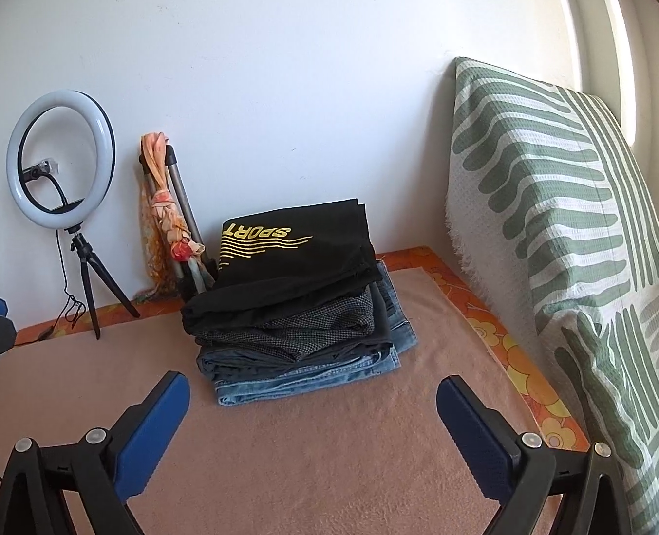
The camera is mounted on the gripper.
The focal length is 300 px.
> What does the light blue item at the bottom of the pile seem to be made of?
It seems to be made of denim.
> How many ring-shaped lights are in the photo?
There is one ring-shaped light.
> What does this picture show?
Two robot grippers with blue pads reach over a brownish-pink cloth where a pile of folded clothes sits against a white wall, with a ring light on a stand to the left and a green-and-white patterned cover to the right.
> what is distance of the spot at pixel [466, 326] to the camera
Measure in cm.
42.8 cm.
